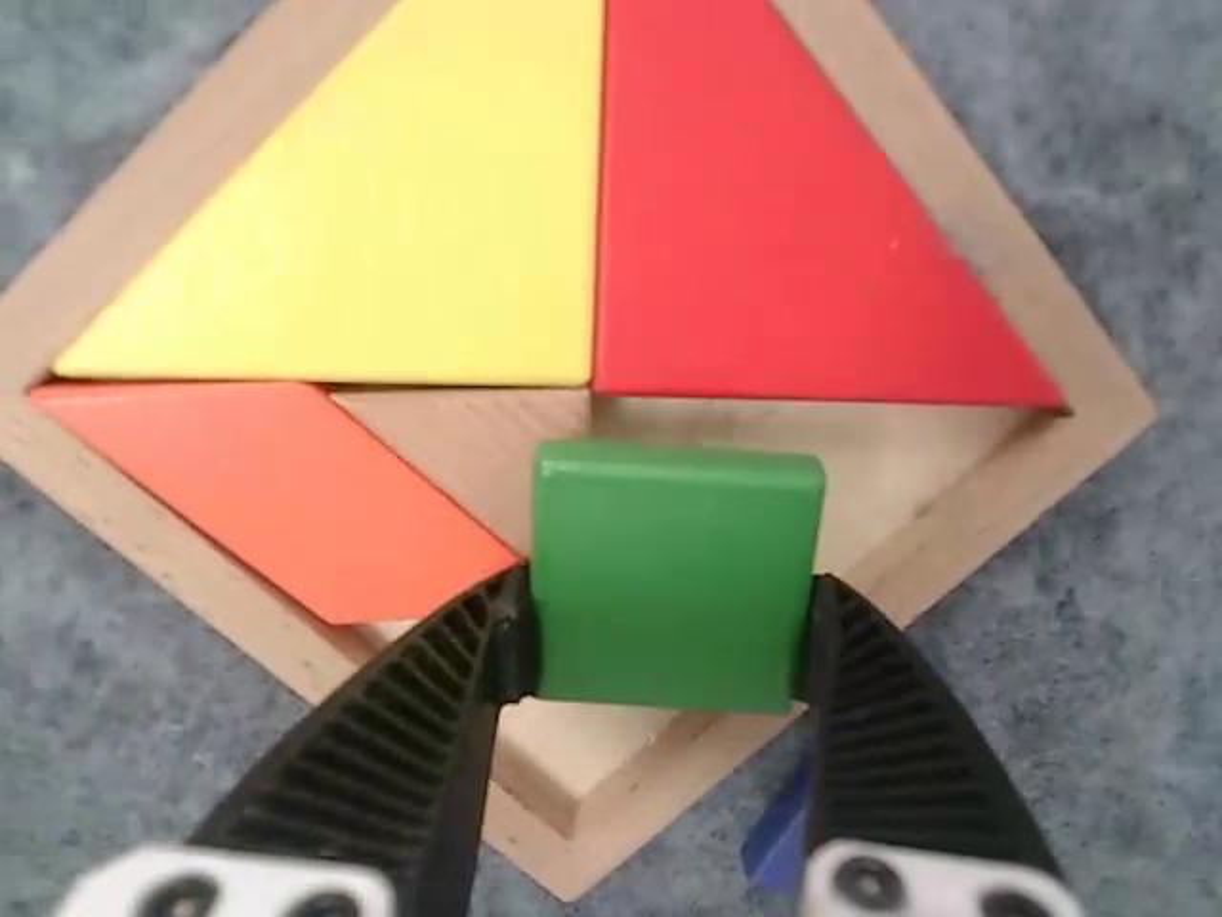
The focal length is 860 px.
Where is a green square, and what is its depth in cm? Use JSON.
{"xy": [678, 562], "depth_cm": 10.9}
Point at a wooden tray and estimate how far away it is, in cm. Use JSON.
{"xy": [1098, 409], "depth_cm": 12.8}
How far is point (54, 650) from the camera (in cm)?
12.9
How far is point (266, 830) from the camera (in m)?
0.078
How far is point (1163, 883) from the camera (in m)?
0.170
